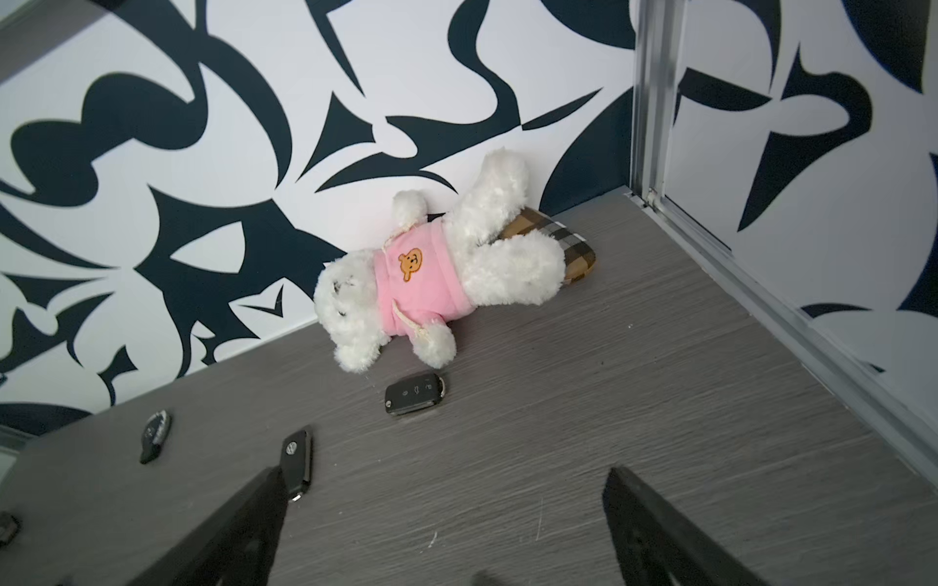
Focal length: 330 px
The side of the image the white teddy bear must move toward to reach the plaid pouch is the right.
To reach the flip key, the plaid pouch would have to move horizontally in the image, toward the left.
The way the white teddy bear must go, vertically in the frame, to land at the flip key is down.
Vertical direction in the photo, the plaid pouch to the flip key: down.
